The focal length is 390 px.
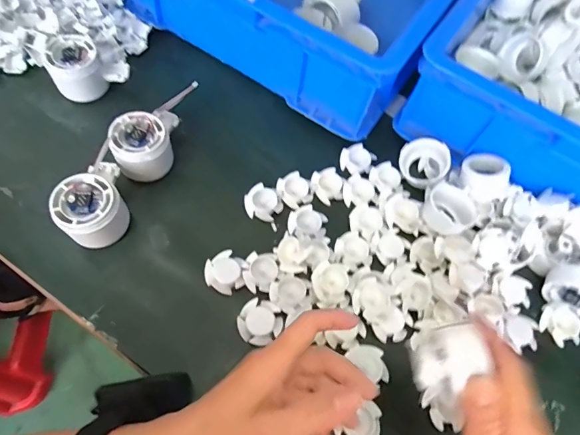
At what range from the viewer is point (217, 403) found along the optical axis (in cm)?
23.9

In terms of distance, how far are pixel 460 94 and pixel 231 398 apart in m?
0.362

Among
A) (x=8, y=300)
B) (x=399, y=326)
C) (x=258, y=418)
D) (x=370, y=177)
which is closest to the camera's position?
(x=258, y=418)

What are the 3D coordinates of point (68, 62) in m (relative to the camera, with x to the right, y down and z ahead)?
(-0.245, -0.171, 0.437)

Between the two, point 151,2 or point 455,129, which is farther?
point 151,2

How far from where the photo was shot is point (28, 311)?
0.832 metres

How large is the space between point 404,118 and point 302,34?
157 mm

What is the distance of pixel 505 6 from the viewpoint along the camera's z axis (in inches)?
21.05

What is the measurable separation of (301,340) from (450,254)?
217 mm

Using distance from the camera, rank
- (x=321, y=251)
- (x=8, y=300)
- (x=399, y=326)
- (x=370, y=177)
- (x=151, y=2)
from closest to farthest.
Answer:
(x=399, y=326) → (x=321, y=251) → (x=370, y=177) → (x=151, y=2) → (x=8, y=300)

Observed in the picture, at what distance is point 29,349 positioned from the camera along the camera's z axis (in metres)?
0.876

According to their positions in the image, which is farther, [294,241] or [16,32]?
[16,32]

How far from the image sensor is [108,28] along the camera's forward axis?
0.500 metres

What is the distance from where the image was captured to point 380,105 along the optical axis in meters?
0.490

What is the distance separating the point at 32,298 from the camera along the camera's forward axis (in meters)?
0.816

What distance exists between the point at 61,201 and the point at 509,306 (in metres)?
0.446

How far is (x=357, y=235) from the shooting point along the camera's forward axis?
42.1 cm

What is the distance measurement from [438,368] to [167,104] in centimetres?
36.2

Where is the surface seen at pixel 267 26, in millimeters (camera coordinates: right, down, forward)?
(-25, -208, 430)

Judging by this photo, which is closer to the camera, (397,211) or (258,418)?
(258,418)

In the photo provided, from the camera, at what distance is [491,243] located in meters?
0.413

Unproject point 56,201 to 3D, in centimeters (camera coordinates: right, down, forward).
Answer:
(-20.9, -1.5, 35.3)

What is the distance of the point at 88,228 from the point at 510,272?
1.380 ft
